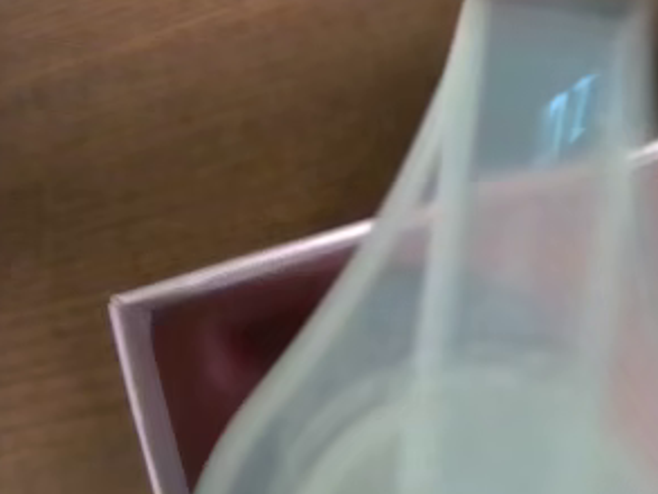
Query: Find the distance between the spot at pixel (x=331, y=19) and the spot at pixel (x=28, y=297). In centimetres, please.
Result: roughly 12.3 centimetres
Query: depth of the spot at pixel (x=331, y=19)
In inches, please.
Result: roughly 9.1 inches
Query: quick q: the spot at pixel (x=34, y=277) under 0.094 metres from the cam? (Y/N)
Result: N
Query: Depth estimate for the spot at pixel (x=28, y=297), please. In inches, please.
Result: roughly 9.0 inches
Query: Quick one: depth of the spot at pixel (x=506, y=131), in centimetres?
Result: roughly 21.3 centimetres
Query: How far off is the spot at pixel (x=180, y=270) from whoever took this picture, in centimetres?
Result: roughly 22.4 centimetres
